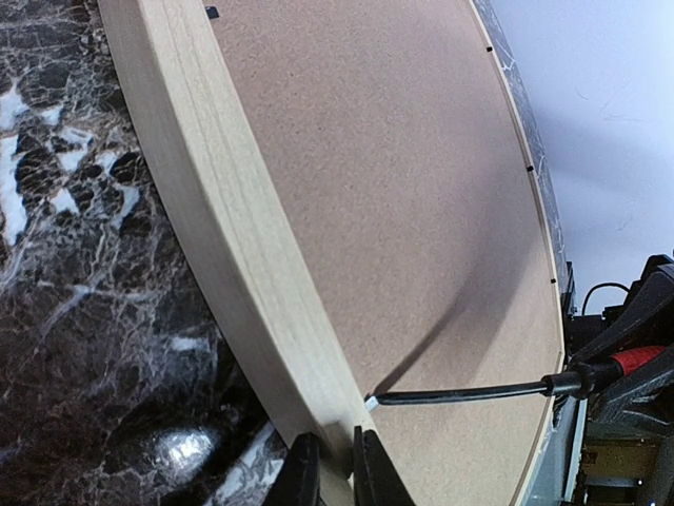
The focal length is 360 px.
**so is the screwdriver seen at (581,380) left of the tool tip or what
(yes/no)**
No

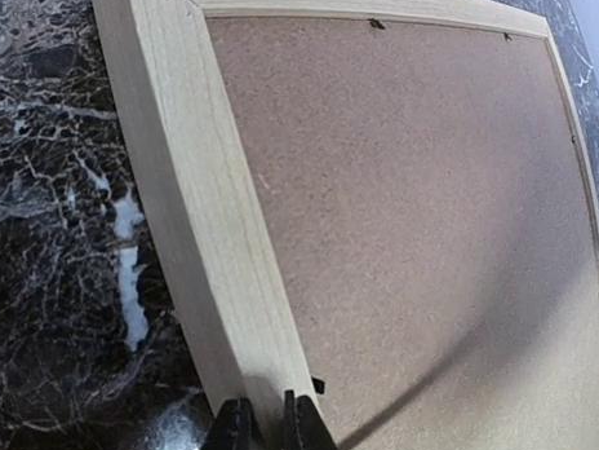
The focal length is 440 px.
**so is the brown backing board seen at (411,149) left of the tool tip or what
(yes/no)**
No

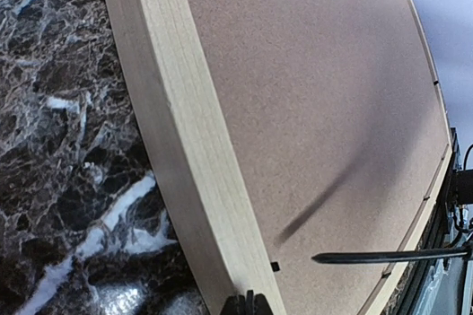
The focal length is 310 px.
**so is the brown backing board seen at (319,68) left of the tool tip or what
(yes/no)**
No

